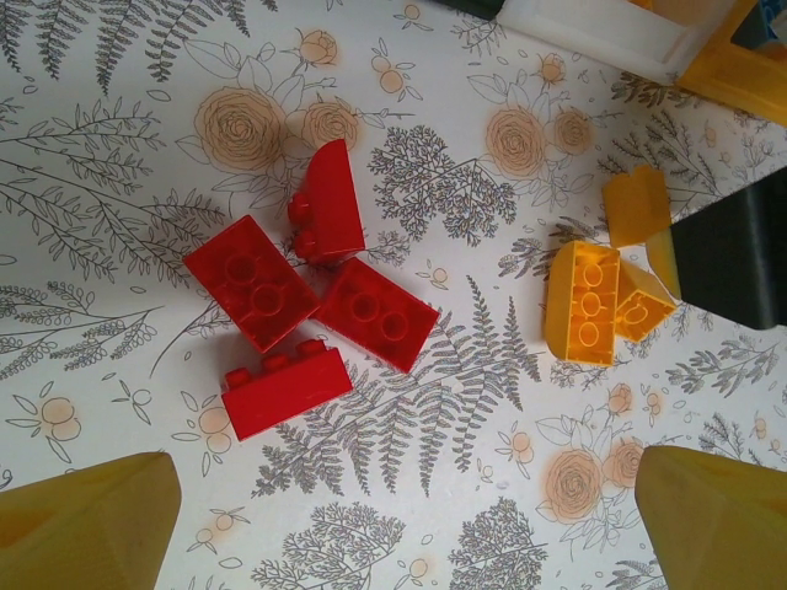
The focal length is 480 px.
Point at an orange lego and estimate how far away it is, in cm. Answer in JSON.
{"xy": [583, 275], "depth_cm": 25.4}
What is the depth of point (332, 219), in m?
0.20
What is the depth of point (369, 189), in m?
0.24
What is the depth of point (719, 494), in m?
0.07
